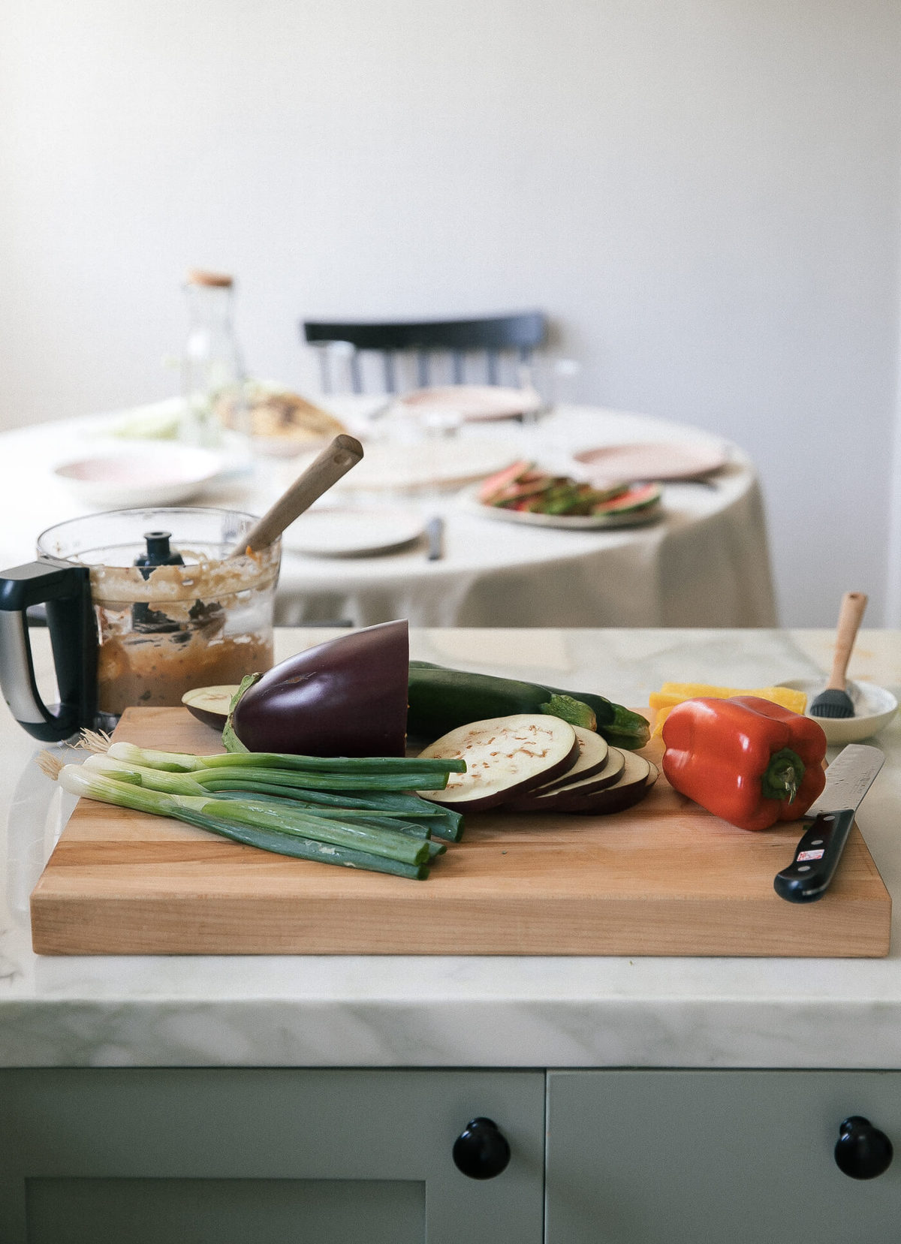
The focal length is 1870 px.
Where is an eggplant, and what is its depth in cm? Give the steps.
Pixel: (330, 700)
Edge pixels: (223, 736), (407, 670)
Size in pixels = √((407 − 223)² + (736 − 670)²) = 195 px
Real size ≈ 12.3 cm
Distance = focal length × real size / size in pixels = 1870 × 12.3 / 195 = 118.0 cm
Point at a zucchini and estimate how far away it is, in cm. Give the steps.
Pixel: (509, 698)
Edge pixels: (410, 693), (646, 723)
Size in pixels = √((646 − 410)² + (723 − 693)²) = 238 px
Real size ≈ 15.9 cm
Distance = focal length × real size / size in pixels = 1870 × 15.9 / 238 = 124.9 cm
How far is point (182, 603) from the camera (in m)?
1.317
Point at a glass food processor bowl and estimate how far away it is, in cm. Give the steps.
Pixel: (170, 601)
Edge pixels: (55, 526), (269, 666)
Size in pixels = √((269 − 55)² + (666 − 526)²) = 256 px
Real size ≈ 18.3 cm
Distance = focal length × real size / size in pixels = 1870 × 18.3 / 256 = 133.7 cm
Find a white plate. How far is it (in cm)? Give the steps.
Pixel: (418, 464)
Edge pixels: (279, 479), (518, 454)
Size in pixels = √((518 − 279)² + (479 − 454)²) = 240 px
Real size ≈ 33.1 cm
Distance = focal length × real size / size in pixels = 1870 × 33.1 / 240 = 257.9 cm
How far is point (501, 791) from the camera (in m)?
1.136
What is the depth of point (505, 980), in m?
1.088
